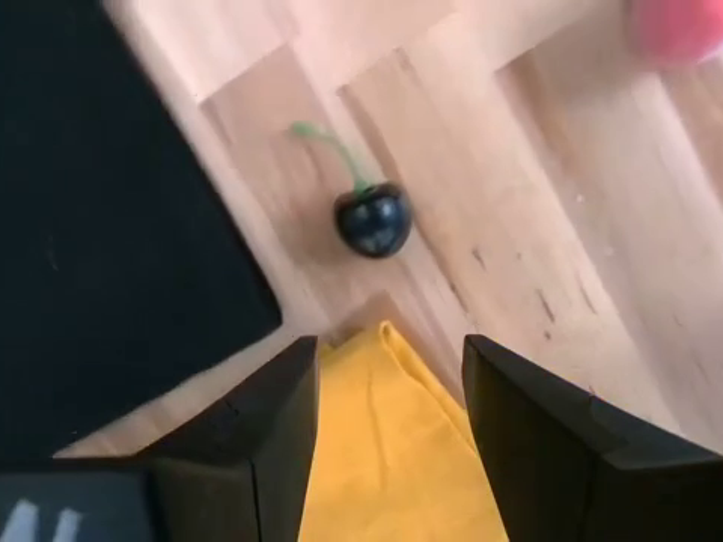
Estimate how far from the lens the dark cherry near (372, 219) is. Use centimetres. 15.4 centimetres.
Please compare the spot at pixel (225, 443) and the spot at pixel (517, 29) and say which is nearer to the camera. The spot at pixel (225, 443) is the nearer one.
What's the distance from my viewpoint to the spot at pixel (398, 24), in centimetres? That's 15.8 centimetres.
